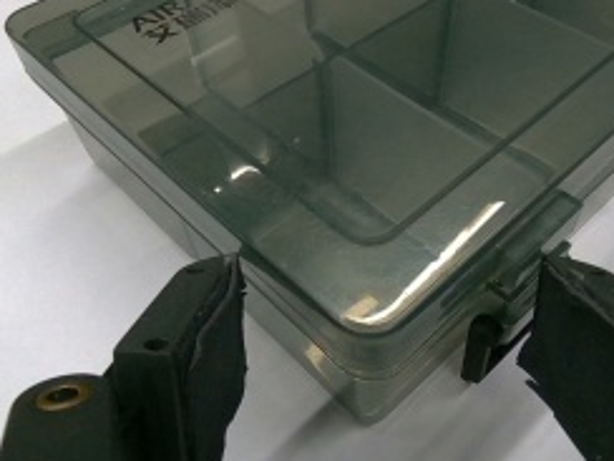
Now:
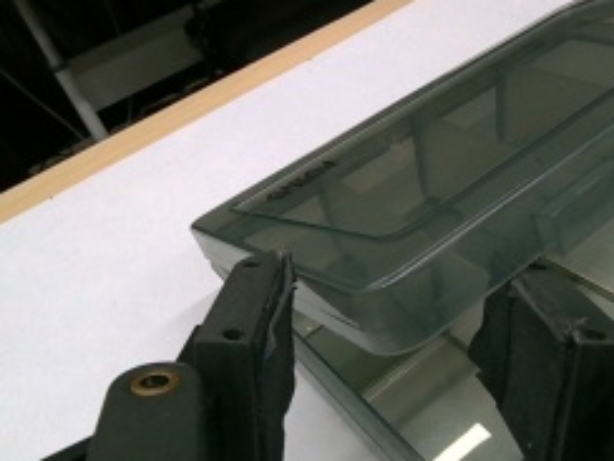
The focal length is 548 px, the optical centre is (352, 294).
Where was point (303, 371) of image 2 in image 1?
[160, 222]
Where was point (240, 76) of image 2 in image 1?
out of view
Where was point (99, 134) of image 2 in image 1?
out of view
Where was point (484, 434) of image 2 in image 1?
hidden
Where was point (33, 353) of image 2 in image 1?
out of view
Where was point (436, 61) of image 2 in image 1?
out of view
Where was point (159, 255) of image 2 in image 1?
out of view
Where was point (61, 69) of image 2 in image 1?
out of view
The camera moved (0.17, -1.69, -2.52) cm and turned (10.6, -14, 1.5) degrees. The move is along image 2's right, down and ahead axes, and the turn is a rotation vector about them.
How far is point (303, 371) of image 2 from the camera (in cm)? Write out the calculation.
Same point in image 1: (160, 222)
Lens distortion: small
With the camera's turn undone = (160, 222) rotated by (-10.6, 14, -1.5) degrees = (302, 328)
Disparity in y = 328 − 371 = -43 px
Pixels from centre = 328 − 294 = 34 px
Depth = (focal length × move down − pixels from centre × move ahead) ÷ disparity = (548 × (-1.69) − 34 × (-2.52)) ÷ (-43) = (-926.12 − (-85.68)) ÷ (-43) = -840.44 ÷ (-43) = 19.5 cm
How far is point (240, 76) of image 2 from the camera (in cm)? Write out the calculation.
Same point in image 1: out of view, so can't triangulate
Depth ≈ 45.9 cm
